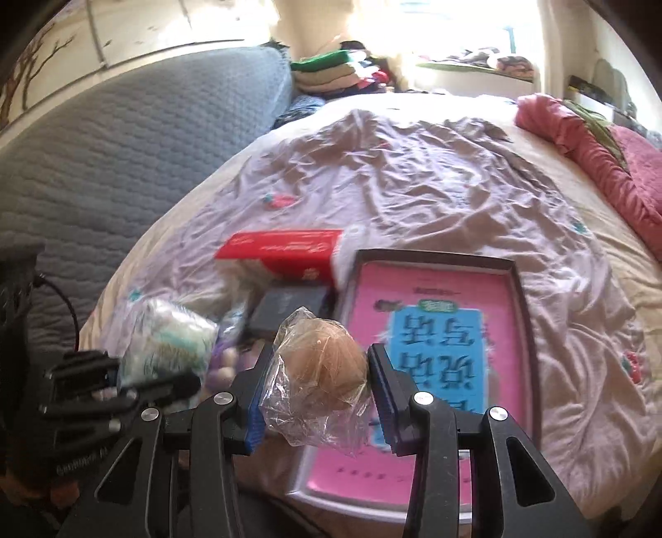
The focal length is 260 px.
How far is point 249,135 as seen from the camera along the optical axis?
41.58 inches

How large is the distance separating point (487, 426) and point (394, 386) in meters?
0.04

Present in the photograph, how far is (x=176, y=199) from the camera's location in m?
0.73

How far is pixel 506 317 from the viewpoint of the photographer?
0.26 m

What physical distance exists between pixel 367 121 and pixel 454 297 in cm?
63.1

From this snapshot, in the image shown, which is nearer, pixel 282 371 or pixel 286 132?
pixel 282 371

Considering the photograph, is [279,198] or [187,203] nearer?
[279,198]

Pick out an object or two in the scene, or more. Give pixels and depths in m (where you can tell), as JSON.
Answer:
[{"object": "bagged bun", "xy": [318, 364], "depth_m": 0.094}, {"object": "grey headboard", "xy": [123, 145]}]

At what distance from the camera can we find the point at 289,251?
0.31 metres

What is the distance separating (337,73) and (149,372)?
77.80 inches

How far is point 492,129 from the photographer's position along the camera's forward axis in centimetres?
60.7

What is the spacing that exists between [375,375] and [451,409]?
0.04 metres

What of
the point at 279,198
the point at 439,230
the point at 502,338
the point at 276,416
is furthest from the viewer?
the point at 279,198

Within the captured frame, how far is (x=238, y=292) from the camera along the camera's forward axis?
317 mm

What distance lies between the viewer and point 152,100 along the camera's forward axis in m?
0.56

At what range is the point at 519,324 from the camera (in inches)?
9.57

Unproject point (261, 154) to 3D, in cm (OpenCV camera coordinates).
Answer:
(-19.8, -39.4, 69.8)

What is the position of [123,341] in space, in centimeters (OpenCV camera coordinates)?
(-38.1, 10.9, 35.9)
